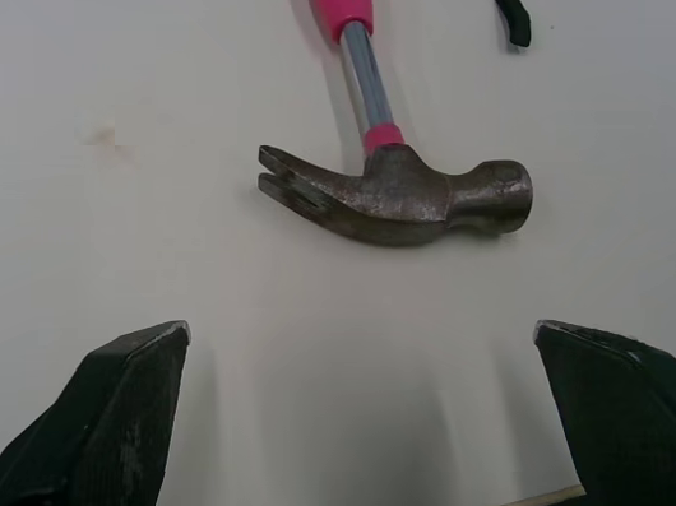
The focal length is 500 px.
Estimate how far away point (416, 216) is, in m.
0.133
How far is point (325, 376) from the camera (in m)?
0.128
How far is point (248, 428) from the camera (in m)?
0.121
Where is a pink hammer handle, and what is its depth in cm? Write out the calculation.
Pixel: (342, 1)
Endpoints: (319, 13), (373, 8)
Apparent size = sqrt((373 - 319)^2 + (13 - 8)^2) = 54 px
Actual size: about 1.8 cm
Distance = focal length * actual size / apparent size = 500 * 1.8 / 54 = 16.7 cm
